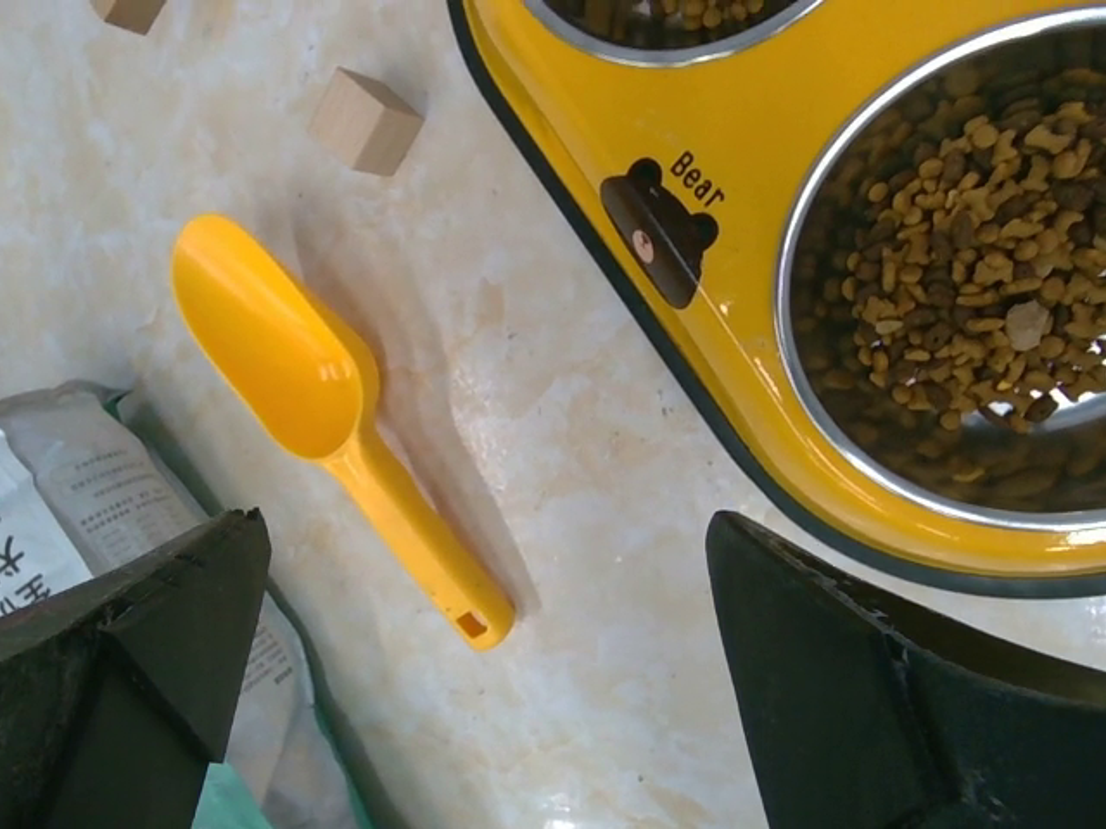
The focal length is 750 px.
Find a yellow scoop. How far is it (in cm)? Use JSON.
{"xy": [294, 361], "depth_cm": 34.7}
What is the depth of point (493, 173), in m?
0.315
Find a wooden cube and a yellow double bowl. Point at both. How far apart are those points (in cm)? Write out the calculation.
Wooden cube: at (365, 121), depth ≈ 30.4 cm
Yellow double bowl: at (731, 120), depth ≈ 22.9 cm
Difference in the image plane ≈ 13.0 cm
Depth difference = 30.4 − 22.9 = 7.5 cm
Total distance = √(difference in the image plane² + depth difference²) = √(13.0² + 7.5²) = 15.0 cm
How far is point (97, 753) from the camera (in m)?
0.086
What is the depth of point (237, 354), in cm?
33.7
